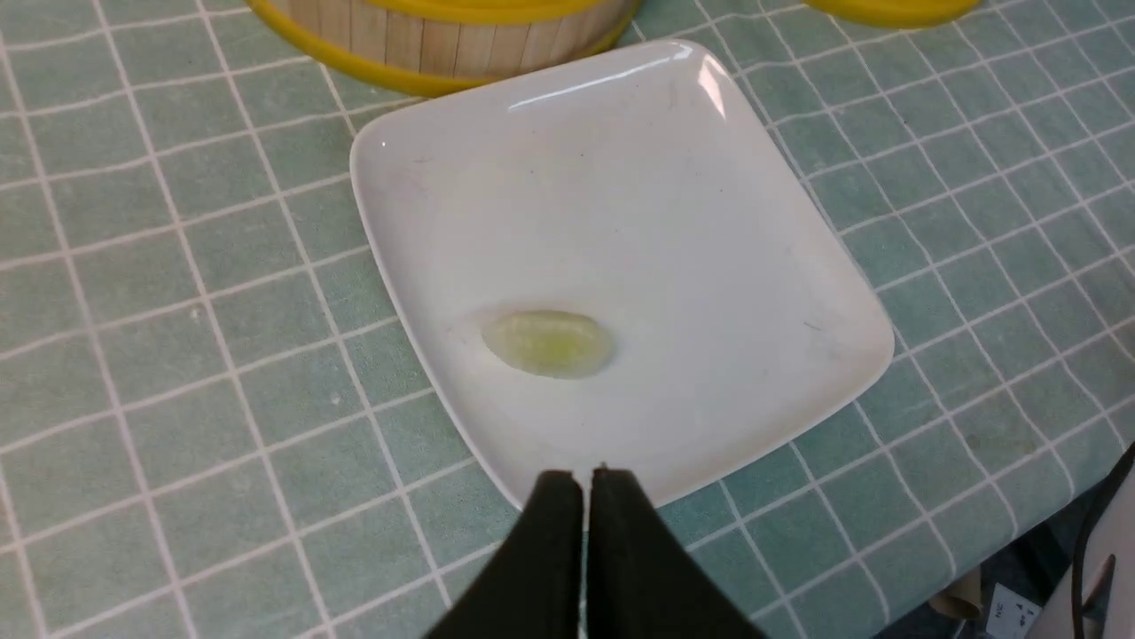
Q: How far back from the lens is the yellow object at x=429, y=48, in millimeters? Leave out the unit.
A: 410
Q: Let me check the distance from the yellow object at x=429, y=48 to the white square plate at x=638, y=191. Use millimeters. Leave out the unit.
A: 134
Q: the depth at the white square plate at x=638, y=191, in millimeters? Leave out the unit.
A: 449
